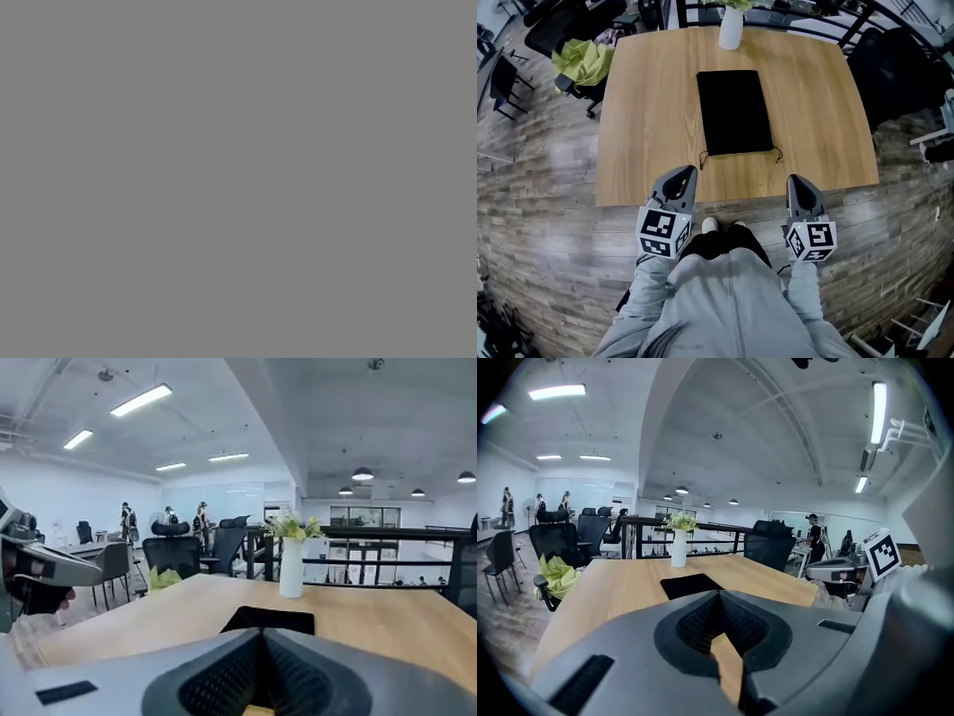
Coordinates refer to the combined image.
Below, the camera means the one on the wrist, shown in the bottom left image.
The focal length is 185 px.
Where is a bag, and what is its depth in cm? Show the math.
Position in the image: (270, 620)
Endpoints: (230, 619), (314, 620)
Size in the image = sqrt((314 - 230)**2 + (620 - 619)**2) = 84 px
Real size ~ 24.8 cm
Distance from the camera = focal length * real size / size in the image = 185 * 24.8 / 84 = 54.6 cm
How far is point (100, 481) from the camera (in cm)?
427.8
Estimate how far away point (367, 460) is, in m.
5.074
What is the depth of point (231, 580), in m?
0.898
